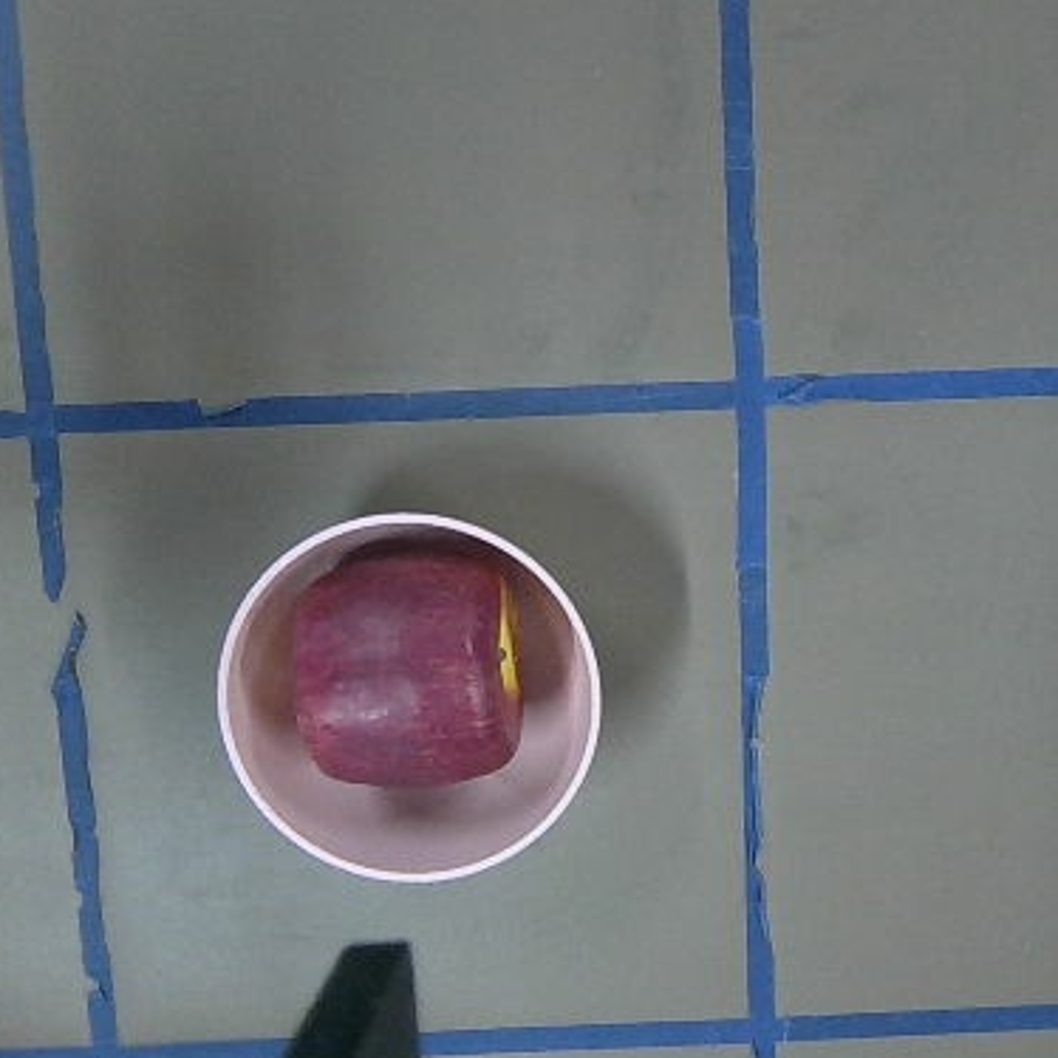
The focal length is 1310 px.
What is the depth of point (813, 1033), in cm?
49.0
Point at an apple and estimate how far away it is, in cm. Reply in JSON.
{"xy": [405, 637], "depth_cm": 40.1}
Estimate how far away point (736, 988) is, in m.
0.49
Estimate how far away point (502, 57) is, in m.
0.43
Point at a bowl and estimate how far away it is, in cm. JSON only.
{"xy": [369, 830], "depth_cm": 43.2}
